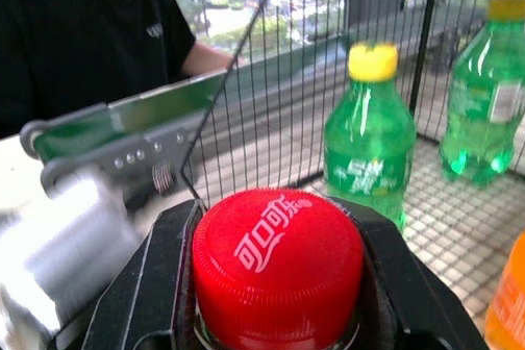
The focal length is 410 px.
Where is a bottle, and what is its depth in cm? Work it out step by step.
Location: (371, 129)
Endpoints: (325, 127), (415, 139)
Apparent size = √((415 − 325)² + (139 − 127)²) = 91 px
Actual size ≈ 5.8 cm
Distance = focal length × actual size / apparent size = 410 × 5.8 / 91 = 26.1 cm
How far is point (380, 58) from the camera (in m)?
0.245
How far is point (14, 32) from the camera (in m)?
0.614
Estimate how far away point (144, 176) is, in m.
0.399
